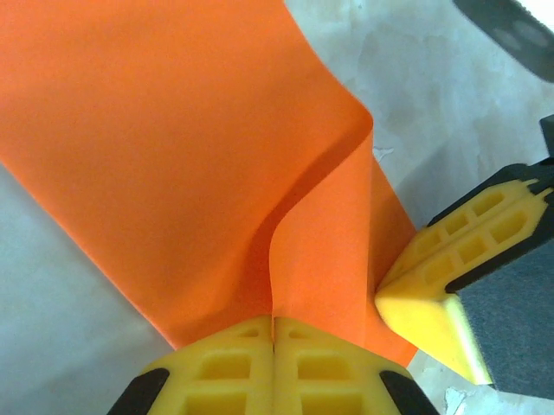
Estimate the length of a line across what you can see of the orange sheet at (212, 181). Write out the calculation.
True size ≈ 11.8 cm
Endpoints: (20, 181), (386, 181)
Apparent size = 386 - 20 = 366 px
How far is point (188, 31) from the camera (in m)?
0.10
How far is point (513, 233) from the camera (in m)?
0.10
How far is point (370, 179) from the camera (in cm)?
12.0
